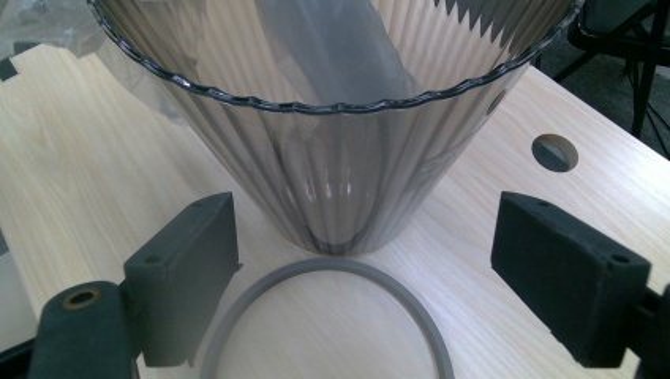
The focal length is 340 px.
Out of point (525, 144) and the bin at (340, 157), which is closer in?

The bin at (340, 157).

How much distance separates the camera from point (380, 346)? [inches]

11.9 in.

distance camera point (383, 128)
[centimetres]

11.1 cm.

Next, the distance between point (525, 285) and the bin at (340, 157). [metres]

0.072 m.

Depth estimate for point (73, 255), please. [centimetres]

34.4 cm.

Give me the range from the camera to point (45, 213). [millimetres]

364 mm.

